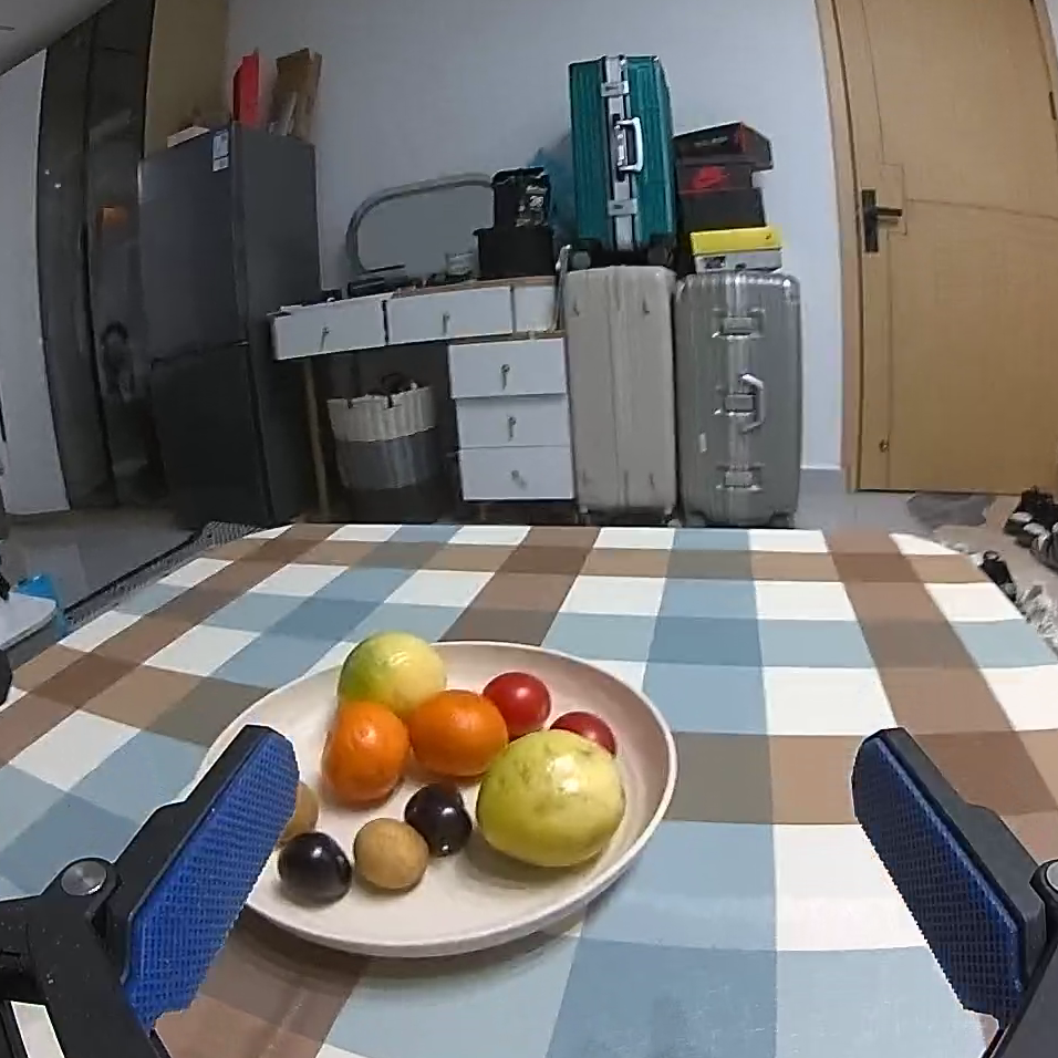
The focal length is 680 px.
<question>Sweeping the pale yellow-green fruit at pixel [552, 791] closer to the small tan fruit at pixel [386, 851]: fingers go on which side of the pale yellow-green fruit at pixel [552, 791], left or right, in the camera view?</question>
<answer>right</answer>
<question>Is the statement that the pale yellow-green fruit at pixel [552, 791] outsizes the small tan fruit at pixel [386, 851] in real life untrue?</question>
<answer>no</answer>
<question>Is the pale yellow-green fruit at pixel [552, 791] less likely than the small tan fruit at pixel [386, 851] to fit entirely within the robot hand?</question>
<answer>yes</answer>
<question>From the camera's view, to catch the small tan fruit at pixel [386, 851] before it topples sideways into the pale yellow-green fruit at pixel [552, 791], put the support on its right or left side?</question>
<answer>right</answer>
